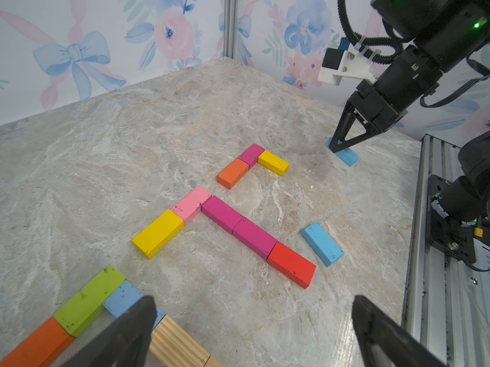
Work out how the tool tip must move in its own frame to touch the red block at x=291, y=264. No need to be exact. 5 cm right, 12 cm down, 14 cm forward.
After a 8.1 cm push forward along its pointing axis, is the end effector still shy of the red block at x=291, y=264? Yes.
